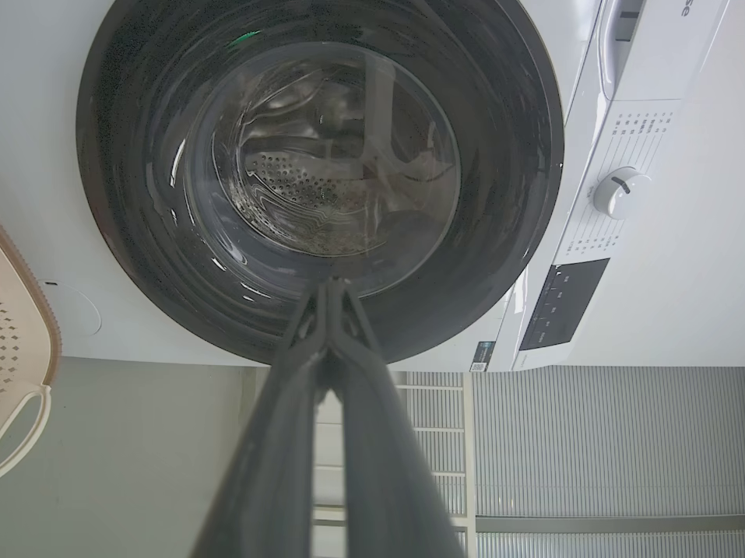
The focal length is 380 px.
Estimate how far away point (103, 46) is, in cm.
34.0
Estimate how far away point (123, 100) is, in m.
0.36
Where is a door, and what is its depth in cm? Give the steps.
Location: (135, 153)
Endpoints: (82, 180), (558, 180)
Size in the image = 558 - 82 = 476 px
Real size ≈ 49.2 cm
Distance = focal length * real size / size in the image = 380 * 49.2 / 476 = 39.3 cm
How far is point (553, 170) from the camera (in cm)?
36.8
